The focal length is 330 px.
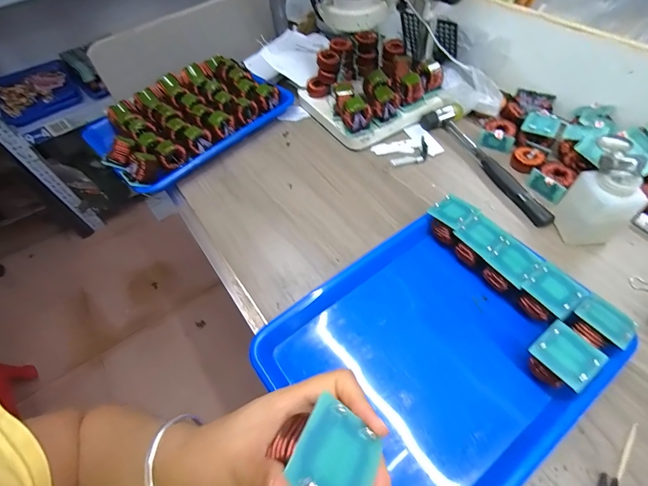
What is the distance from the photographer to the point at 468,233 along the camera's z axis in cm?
39.6

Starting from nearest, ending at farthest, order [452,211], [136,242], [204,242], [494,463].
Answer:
1. [494,463]
2. [452,211]
3. [204,242]
4. [136,242]

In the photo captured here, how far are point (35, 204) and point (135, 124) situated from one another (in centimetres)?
123.7

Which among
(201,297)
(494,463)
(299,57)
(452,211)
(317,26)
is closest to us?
(494,463)

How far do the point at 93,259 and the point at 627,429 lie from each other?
192.3 centimetres

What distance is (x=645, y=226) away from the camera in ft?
1.406

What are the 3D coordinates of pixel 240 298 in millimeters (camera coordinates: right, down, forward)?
(-106, 70, 424)

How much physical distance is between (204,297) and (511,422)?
3.739 ft

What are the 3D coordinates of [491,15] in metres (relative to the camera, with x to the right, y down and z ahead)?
(0.287, -0.392, 0.576)

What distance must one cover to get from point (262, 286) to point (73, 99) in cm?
131.2

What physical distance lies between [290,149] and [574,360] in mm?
494

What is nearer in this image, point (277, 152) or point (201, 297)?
point (277, 152)

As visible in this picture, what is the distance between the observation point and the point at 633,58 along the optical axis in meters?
0.461

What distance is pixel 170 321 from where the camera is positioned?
1.254 meters

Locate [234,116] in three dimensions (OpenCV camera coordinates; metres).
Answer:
(-0.159, -0.224, 0.593)

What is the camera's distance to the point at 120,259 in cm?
163.3

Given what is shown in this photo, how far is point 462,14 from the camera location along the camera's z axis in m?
0.585

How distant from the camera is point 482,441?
31.2cm

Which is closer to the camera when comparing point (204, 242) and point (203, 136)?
point (204, 242)

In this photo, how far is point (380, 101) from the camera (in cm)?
53.9

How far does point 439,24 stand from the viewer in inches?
23.72

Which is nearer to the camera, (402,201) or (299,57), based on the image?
(402,201)

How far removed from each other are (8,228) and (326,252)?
1.771 m
